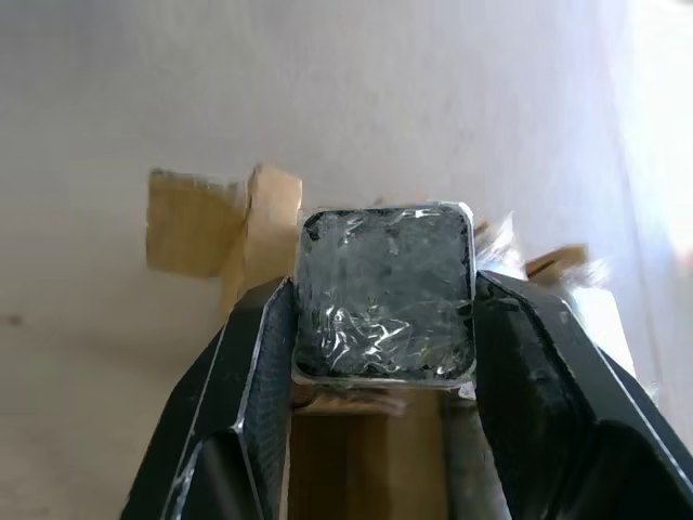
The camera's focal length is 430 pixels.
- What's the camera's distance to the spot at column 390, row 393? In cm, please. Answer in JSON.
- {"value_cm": 10.0}
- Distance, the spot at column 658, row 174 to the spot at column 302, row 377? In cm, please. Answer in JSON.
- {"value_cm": 30.8}
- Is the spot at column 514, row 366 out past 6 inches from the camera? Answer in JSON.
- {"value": false}
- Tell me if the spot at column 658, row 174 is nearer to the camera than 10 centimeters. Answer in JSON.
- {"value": false}
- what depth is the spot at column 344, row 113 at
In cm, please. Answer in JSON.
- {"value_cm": 19.7}
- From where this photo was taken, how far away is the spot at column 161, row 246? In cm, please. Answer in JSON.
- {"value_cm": 12.2}
